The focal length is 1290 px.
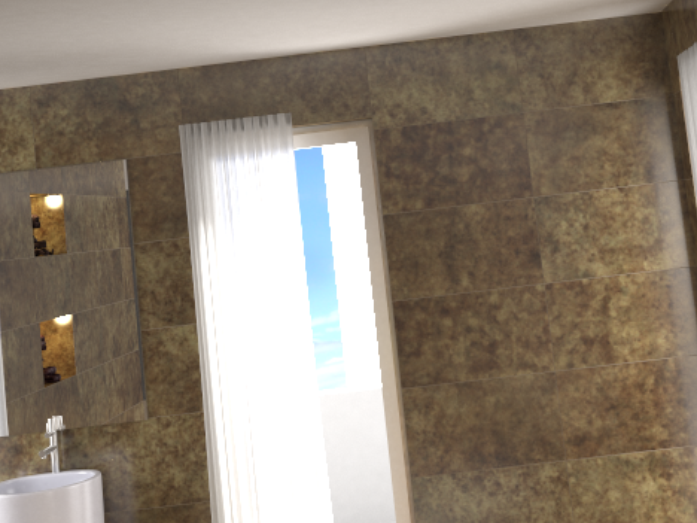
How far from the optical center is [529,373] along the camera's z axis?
5395 millimetres

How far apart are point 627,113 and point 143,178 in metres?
2.06

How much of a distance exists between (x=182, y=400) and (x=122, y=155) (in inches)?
41.0

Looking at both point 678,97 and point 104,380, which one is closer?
point 678,97

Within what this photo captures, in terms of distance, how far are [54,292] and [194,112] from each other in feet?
3.09

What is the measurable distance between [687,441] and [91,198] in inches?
105

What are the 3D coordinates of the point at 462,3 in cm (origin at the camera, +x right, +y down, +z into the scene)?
(41, -92, 455)

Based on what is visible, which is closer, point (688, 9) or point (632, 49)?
point (688, 9)

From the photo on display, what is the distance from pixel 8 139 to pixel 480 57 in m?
2.03

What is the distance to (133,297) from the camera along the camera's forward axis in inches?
218

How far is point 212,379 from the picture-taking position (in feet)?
18.0

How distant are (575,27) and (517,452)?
69.6 inches

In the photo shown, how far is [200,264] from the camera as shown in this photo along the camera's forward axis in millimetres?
5462

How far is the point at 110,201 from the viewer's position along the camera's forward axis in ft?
18.1

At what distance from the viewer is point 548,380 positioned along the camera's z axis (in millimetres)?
5389

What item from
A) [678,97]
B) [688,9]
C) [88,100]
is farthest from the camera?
[88,100]

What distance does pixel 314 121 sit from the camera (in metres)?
5.44

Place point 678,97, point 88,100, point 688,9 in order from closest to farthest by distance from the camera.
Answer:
point 688,9
point 678,97
point 88,100

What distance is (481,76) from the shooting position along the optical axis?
17.6 ft

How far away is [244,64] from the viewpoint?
17.9ft

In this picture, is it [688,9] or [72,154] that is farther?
[72,154]

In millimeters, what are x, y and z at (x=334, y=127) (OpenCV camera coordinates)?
(-62, -579, 5552)

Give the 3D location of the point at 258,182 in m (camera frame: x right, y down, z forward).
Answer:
(-0.38, -0.34, 5.46)
